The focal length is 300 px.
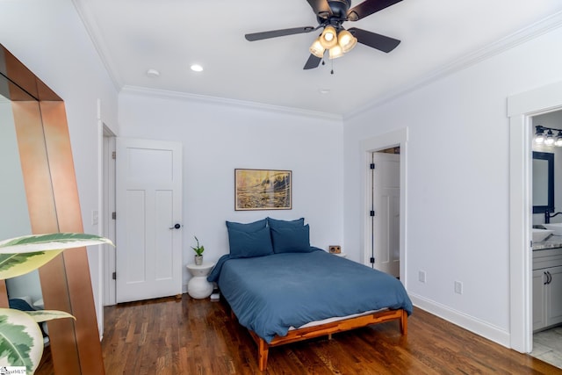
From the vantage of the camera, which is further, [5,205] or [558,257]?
[558,257]

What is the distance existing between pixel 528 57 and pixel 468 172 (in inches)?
41.1

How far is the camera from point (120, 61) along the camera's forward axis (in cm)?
292

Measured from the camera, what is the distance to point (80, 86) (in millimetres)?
2148

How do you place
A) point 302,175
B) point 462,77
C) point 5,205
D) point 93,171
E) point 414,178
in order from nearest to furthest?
point 5,205 → point 93,171 → point 462,77 → point 414,178 → point 302,175

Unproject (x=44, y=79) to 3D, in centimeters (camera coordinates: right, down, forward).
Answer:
(-124, -57, 155)

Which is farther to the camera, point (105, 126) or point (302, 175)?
point (302, 175)

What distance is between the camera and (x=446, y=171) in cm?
308

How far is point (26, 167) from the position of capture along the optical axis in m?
1.28

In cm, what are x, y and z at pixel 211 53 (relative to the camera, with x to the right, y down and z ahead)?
(-65, -125, 275)

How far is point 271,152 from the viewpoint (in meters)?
4.41

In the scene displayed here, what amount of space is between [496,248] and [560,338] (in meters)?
1.01

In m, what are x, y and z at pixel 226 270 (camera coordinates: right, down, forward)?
(-0.62, 0.93, 3.32)

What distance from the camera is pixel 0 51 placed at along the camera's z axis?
1.10 m

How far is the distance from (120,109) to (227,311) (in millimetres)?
2730

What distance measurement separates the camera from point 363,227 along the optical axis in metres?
4.35

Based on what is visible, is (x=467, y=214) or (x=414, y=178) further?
(x=414, y=178)

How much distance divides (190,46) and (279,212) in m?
2.54

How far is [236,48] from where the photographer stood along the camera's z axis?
2658 millimetres

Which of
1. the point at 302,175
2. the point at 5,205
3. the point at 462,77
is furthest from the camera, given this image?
the point at 302,175

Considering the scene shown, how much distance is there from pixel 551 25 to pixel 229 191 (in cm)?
358

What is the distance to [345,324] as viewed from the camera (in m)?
2.51

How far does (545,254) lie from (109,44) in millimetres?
4348
